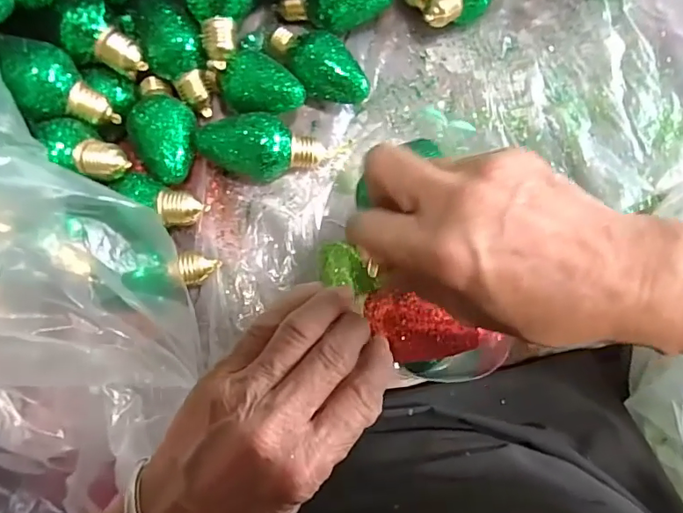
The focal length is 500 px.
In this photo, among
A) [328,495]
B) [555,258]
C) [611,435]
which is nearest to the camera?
[555,258]

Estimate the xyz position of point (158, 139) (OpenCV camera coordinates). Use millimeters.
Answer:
(-138, -88, 375)

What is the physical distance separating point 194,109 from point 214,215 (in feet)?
0.290

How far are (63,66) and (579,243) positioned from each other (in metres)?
0.357

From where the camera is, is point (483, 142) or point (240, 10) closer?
point (240, 10)

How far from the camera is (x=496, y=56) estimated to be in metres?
0.460

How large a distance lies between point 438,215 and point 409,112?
0.279 meters

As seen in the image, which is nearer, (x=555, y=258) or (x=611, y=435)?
(x=555, y=258)

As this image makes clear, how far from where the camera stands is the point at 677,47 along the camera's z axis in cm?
46.4

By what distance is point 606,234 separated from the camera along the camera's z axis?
0.611ft

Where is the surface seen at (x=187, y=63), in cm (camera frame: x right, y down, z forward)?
(-12.2, -15.2, 39.4)

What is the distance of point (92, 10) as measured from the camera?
1.204 ft

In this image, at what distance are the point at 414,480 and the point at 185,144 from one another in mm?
286

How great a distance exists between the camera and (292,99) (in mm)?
394

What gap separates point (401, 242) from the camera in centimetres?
19.4

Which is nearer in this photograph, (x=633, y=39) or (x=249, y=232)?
(x=249, y=232)

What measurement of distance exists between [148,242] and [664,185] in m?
0.411

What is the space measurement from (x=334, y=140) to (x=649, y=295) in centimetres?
29.6

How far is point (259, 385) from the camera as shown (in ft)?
0.640

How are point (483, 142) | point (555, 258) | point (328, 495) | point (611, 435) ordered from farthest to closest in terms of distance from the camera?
point (483, 142), point (611, 435), point (328, 495), point (555, 258)

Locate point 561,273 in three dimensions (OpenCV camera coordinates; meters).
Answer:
(0.080, 0.006, 0.181)

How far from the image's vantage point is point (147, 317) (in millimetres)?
333

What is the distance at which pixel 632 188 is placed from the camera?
405 mm
